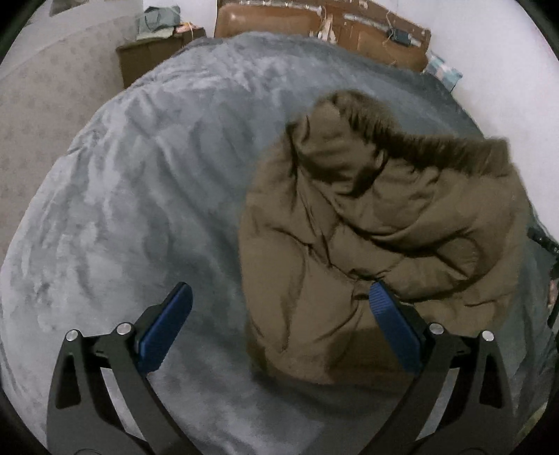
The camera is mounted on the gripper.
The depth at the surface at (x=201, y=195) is 0.281 m.
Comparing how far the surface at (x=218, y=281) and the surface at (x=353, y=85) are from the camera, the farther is the surface at (x=353, y=85).
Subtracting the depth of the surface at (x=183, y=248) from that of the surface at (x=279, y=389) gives -0.056 m.
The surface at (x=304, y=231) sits 0.243 m from the camera.
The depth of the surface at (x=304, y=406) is 0.171 m.
